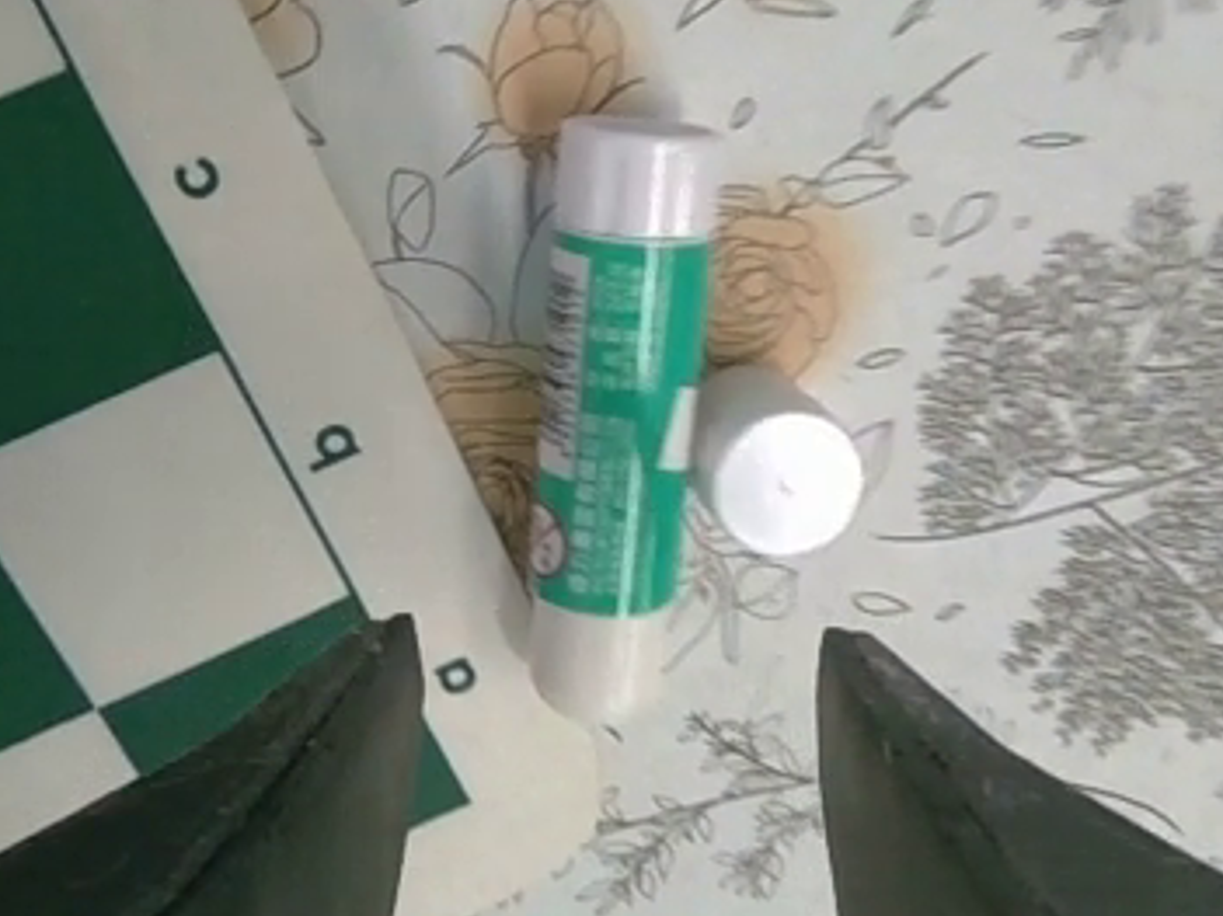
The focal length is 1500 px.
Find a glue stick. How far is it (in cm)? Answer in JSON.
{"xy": [628, 172], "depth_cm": 17.2}
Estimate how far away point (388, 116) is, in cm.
18.1
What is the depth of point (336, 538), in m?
0.196
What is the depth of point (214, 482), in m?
0.190
